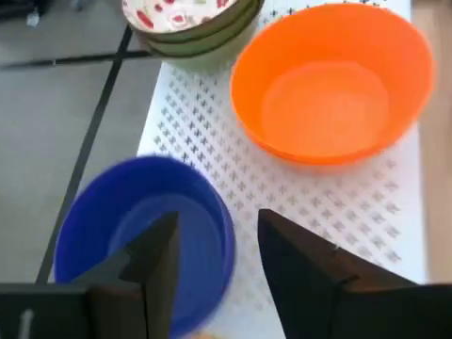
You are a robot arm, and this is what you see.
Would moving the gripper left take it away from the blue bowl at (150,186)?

No.

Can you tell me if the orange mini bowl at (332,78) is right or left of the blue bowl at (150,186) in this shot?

right

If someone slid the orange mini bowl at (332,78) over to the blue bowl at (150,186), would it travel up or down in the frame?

down

